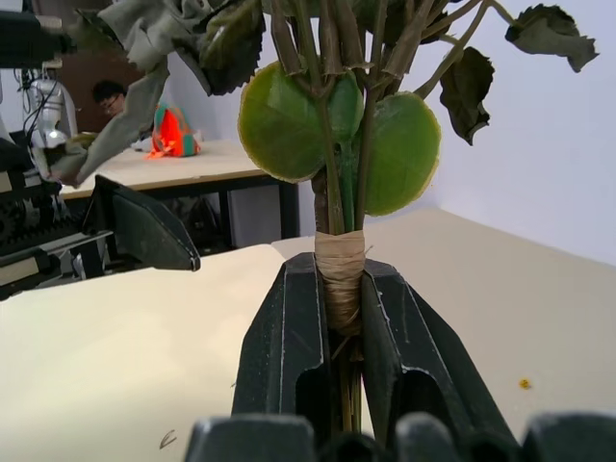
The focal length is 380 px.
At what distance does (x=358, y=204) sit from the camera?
0.086m

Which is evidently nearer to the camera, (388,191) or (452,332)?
(452,332)

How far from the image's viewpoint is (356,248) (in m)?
0.083

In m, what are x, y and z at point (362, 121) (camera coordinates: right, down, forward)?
(0.013, -0.025, 0.086)

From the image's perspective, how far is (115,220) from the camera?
0.159 metres

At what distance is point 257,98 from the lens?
84 millimetres

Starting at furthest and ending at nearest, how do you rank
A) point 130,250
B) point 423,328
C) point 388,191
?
1. point 130,250
2. point 388,191
3. point 423,328

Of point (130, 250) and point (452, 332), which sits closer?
point (452, 332)

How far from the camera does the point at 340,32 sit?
0.080 metres

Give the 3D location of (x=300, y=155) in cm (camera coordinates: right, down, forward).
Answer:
(-0.1, -1.7, 8.5)

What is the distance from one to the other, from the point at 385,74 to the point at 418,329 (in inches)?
2.18

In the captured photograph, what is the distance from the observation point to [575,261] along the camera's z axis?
569mm

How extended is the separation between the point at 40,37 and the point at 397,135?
0.144 metres

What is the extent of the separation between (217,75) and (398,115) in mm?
43

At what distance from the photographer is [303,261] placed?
0.088 metres

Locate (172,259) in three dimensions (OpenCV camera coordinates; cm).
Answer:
(-4.7, 1.0, 13.6)

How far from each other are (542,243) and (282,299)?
24.92 inches

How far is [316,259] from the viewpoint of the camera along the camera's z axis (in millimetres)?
86

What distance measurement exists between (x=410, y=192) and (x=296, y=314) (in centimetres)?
4.4

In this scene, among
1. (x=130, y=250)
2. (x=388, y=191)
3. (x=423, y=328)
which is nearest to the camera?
(x=423, y=328)

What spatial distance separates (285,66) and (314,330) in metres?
0.056

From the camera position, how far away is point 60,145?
0.110m

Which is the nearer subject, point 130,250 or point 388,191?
point 388,191
